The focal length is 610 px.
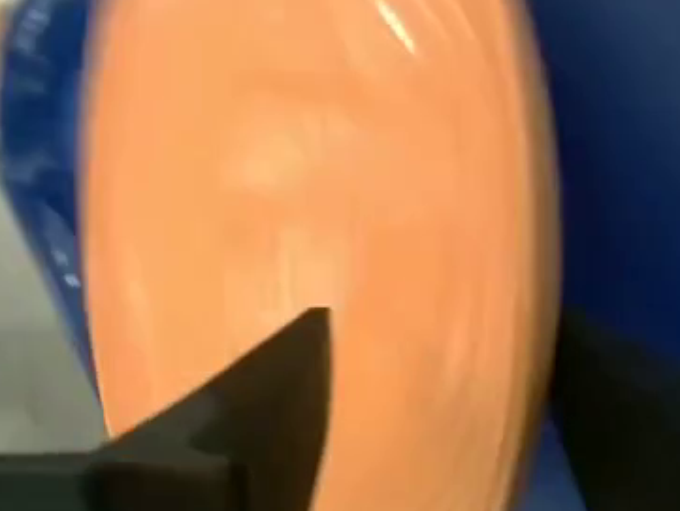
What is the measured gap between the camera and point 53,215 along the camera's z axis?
33.4 cm

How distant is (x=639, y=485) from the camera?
70 mm

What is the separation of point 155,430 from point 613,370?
5.6 centimetres

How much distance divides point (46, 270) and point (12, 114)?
0.091m

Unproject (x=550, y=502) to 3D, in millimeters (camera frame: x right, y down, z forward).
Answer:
(60, 69, 169)

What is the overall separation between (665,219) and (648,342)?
32mm

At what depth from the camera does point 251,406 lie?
0.231 feet

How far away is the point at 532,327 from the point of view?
0.282 feet

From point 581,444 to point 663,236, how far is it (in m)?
0.084

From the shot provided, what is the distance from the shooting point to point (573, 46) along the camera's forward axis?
0.157 m

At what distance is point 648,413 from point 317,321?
0.167 ft

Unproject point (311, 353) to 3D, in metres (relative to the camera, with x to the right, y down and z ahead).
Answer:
(-0.004, 0.014, 0.088)

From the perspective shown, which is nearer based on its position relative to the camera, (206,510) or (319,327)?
(206,510)

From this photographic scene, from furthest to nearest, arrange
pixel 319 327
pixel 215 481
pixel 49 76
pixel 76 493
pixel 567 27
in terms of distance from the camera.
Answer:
pixel 49 76 > pixel 567 27 > pixel 319 327 > pixel 215 481 > pixel 76 493

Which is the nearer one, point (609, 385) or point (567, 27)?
point (609, 385)

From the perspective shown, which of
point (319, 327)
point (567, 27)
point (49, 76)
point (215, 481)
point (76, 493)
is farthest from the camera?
point (49, 76)

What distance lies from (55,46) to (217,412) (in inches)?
12.37

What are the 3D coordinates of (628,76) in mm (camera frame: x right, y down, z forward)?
(74, -46, 149)

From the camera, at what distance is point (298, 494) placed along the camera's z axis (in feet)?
0.276

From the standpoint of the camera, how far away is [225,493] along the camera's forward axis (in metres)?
0.058

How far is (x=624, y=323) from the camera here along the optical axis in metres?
0.156

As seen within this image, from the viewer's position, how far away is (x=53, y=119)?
1.104ft
